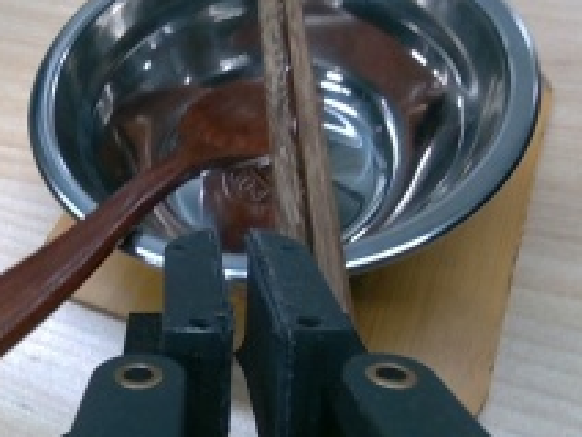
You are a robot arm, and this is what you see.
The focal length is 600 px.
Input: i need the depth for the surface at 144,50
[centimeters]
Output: 20.0 cm
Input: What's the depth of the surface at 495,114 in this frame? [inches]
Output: 6.4 in
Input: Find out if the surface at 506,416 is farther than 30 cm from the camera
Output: no
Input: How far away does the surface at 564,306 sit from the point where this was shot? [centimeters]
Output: 18.2 cm
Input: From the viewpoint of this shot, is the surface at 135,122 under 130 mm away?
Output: no
